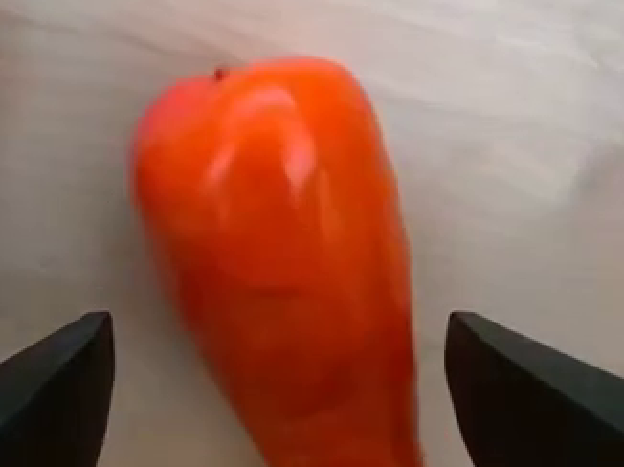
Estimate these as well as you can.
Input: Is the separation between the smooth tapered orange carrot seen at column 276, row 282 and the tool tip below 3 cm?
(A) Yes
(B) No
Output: A
